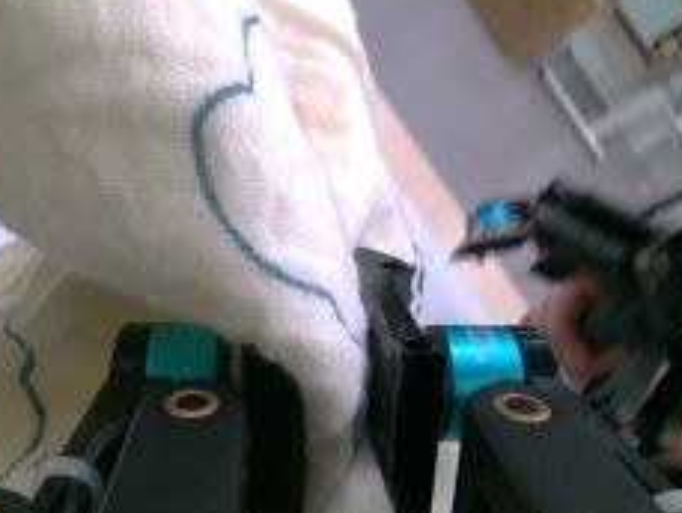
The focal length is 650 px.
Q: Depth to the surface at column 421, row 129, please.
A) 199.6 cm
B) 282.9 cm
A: A)
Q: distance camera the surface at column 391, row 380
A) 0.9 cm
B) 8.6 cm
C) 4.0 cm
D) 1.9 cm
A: B)
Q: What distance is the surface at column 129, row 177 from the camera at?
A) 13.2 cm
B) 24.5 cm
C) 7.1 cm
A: C)
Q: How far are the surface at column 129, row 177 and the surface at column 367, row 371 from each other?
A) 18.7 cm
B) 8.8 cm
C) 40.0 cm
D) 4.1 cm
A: D)
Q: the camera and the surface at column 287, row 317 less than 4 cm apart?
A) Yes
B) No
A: B)
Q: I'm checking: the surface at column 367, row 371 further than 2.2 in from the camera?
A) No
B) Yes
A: B)
